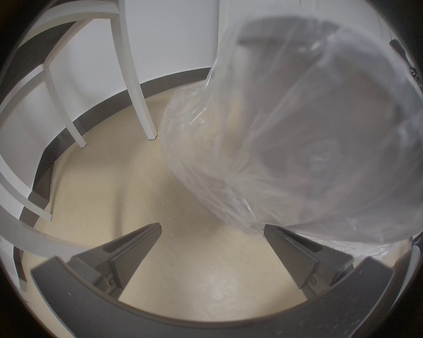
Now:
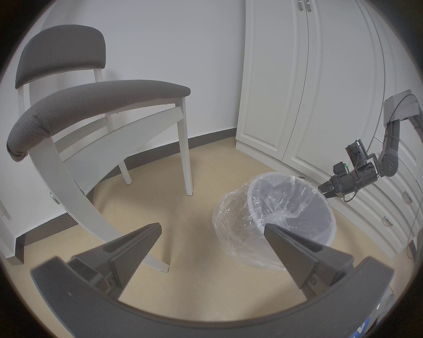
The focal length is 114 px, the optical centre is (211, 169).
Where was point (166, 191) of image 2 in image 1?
[121, 142]
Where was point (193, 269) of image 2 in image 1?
[157, 255]
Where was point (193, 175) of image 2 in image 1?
[158, 117]
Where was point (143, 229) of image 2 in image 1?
on the gripper
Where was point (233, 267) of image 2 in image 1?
[226, 244]
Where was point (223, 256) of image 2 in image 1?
[207, 226]
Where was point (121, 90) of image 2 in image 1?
moved
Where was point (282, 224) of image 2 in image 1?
[324, 146]
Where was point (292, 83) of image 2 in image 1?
out of view
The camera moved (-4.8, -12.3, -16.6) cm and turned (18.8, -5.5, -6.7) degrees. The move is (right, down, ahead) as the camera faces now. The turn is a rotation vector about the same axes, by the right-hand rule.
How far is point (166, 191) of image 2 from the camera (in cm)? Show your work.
Match in image 1: (121, 142)
Lens distortion: too large to triangulate
Estimated depth ≈ 54.1 cm
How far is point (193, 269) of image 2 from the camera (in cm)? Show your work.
Match in image 1: (157, 255)
Lens distortion: too large to triangulate
Estimated depth ≈ 28.4 cm
